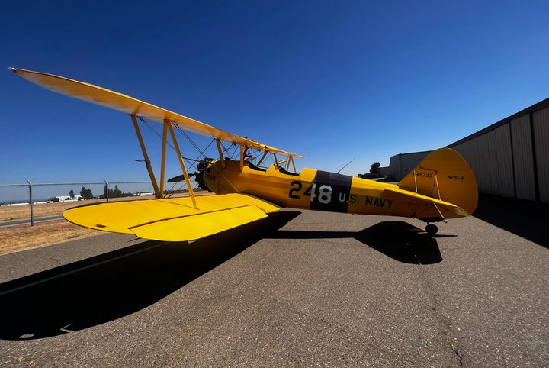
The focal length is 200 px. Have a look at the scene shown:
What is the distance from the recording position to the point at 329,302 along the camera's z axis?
258 centimetres

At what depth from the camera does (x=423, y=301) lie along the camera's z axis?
2533 millimetres

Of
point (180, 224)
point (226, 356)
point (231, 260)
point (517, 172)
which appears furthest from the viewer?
point (517, 172)

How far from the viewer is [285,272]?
11.3ft

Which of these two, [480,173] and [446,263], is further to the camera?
[480,173]

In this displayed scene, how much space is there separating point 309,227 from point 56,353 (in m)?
5.72

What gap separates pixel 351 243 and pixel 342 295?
2.36 m

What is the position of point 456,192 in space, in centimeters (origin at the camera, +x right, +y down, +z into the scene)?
(437, 21, 481)

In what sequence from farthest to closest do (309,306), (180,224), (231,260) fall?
(231,260), (180,224), (309,306)

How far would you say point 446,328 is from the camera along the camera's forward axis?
209 cm

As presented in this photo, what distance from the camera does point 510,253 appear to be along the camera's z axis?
3.87 metres

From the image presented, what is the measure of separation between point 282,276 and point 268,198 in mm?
3350

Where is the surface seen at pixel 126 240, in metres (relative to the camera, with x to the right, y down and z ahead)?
(-4.46, 1.69, 6.04)

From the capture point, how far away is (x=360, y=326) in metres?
2.14

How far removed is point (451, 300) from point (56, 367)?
4.26m

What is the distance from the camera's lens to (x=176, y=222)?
320 cm

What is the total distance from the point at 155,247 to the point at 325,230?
4.80 metres

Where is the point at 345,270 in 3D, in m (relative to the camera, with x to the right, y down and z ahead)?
(1.23, 1.49, 3.44)

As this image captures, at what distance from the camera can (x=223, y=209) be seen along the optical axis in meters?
4.61

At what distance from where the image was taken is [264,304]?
259 centimetres

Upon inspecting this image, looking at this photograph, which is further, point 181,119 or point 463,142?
point 463,142

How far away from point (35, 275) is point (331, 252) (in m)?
5.70
